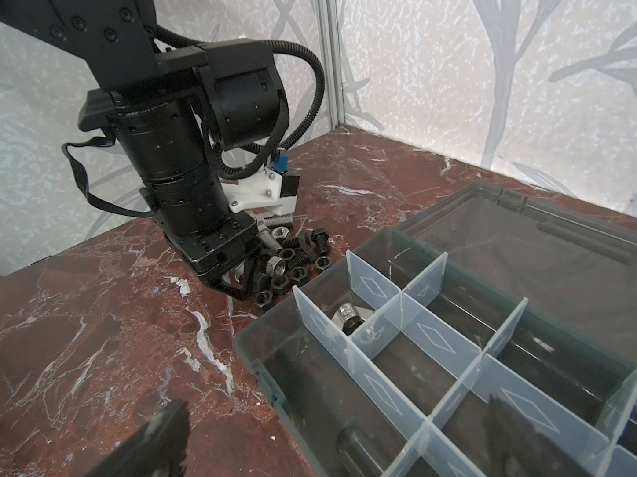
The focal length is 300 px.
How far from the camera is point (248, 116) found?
23.7 cm

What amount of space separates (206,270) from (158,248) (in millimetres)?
226

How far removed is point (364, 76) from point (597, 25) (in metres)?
0.399

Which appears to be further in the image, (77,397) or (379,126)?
(379,126)

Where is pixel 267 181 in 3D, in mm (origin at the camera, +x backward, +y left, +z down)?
(-318, 53, -56)

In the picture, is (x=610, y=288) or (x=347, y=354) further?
(x=610, y=288)

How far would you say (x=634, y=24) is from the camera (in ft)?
1.024

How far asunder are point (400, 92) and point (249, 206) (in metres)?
0.450

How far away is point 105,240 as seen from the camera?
1.596 feet

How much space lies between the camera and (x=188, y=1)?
0.518 metres

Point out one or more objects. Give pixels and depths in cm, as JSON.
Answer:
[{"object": "containers", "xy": [420, 326], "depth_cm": 24.8}]

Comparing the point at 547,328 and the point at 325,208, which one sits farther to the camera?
the point at 325,208

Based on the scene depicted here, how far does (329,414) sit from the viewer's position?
238 mm

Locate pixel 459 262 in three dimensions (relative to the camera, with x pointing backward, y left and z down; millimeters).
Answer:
(-339, -165, 26)

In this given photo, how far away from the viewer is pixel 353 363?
23.3 cm

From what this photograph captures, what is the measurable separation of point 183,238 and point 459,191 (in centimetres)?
36.5

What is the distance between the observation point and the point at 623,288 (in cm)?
28.0

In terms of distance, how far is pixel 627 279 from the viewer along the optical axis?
0.938 feet
